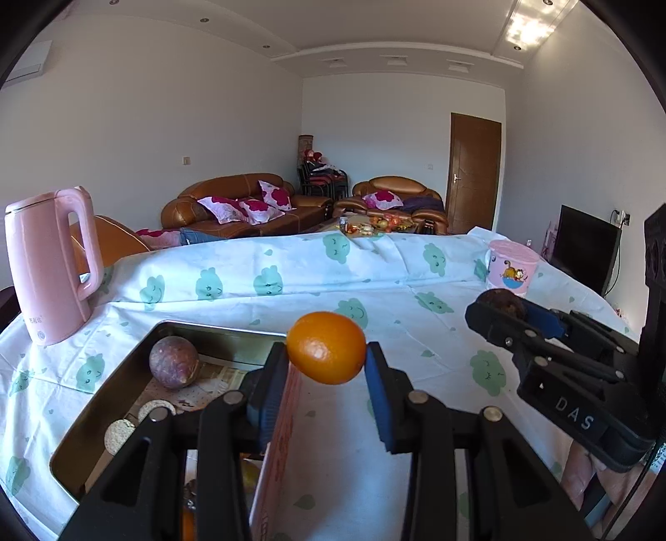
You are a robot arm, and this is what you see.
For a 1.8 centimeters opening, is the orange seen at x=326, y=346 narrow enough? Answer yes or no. no
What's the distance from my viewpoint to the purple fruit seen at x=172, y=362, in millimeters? The camera is 181 millimeters from the purple fruit seen at x=172, y=362.
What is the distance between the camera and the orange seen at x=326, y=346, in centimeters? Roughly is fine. The camera is 11 centimeters from the orange seen at x=326, y=346.
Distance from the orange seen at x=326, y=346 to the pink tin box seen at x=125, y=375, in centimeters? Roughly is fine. I get 19 centimeters.
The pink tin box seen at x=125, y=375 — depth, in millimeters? Approximately 160 millimeters.
